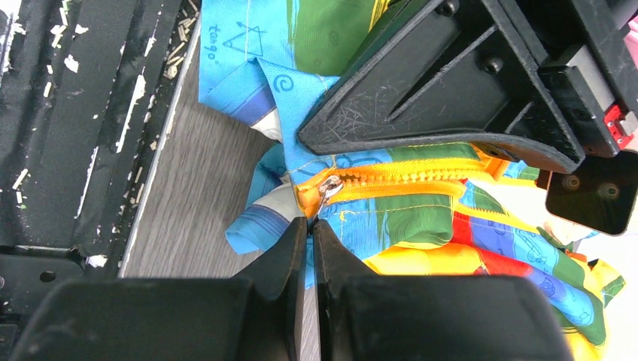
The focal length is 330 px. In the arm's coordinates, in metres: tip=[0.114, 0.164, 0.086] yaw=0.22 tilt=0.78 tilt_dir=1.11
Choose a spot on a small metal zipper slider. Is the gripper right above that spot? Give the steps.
Small metal zipper slider: pixel (331, 186)
Spot straight below the gripper: (275, 201)
Offset right in the picture ≈ 0.007 m
Offset up in the picture ≈ 0.019 m
Picture right, in the arm's axes = (cos(yaw), sin(yaw)) = (cos(0.22), sin(0.22)) = (0.976, 0.218)
Picture up, in the arm's axes = (-sin(yaw), cos(yaw)) = (-0.218, 0.976)
Move = offset right × picture right + offset up × picture up = 0.007 × (0.976, 0.218) + 0.019 × (-0.218, 0.976) = (0.003, 0.020) m
New position = tip + move = (0.114, 0.164) + (0.003, 0.020) = (0.117, 0.184) m
Length of the move = √(0.003² + 0.020²) = 0.02022 m
Lined up (within 0.02 m)? 0.02022 ≥ 0.02, so no
